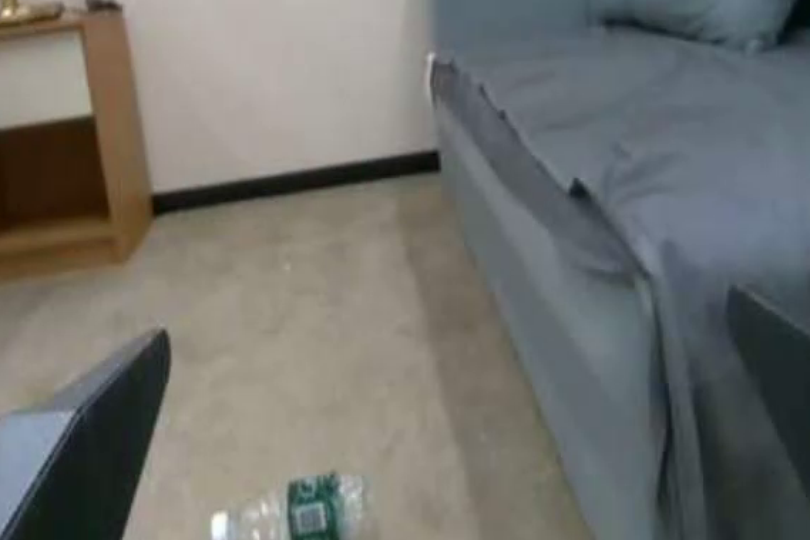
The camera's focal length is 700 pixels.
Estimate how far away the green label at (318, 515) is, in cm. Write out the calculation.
Actual span ≈ 5.8 cm
Opposite edges: (288, 517), (340, 515)
Span in pixels = √((340 - 288)² + (517 - 515)²) = 52 px
Distance from the camera = focal length · actual span / span in pixels = 700 · 5.8 / 52 = 78.1 cm
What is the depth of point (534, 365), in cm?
82.7
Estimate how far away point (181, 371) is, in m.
1.202
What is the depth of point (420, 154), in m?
2.031
